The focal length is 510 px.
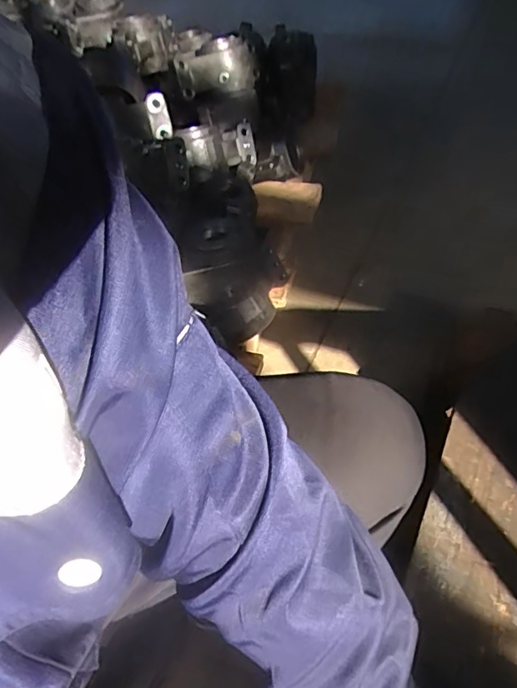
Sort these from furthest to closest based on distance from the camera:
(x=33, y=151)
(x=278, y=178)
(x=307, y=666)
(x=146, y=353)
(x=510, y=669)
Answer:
(x=278, y=178) > (x=510, y=669) > (x=307, y=666) > (x=146, y=353) > (x=33, y=151)

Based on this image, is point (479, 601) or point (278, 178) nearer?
point (479, 601)

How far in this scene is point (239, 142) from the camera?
1.06 m

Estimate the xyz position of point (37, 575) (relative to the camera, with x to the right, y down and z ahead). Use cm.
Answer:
(-8.2, 8.6, 19.0)

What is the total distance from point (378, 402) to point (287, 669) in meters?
0.17

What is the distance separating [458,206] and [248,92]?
0.59m

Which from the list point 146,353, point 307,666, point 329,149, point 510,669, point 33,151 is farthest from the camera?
point 329,149

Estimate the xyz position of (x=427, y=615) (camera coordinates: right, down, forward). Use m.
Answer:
(0.188, 0.303, 0.573)

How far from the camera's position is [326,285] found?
3.862ft

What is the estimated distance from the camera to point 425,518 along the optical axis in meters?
0.64

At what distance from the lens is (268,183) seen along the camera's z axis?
1.13 m

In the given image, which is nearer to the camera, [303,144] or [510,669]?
[510,669]

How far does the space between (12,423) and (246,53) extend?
3.729 feet

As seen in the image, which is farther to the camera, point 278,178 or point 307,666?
point 278,178

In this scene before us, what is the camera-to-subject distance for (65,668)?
0.22 m

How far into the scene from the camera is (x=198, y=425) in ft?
0.74

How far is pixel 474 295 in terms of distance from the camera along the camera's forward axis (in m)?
1.08

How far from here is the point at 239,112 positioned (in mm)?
1076

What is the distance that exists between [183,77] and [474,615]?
1051 mm

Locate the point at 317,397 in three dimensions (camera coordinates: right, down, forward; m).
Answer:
(0.039, 0.036, 0.342)

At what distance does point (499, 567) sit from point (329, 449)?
40.6 cm

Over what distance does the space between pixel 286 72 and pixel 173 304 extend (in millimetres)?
1153

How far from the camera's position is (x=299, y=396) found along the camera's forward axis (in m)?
0.34
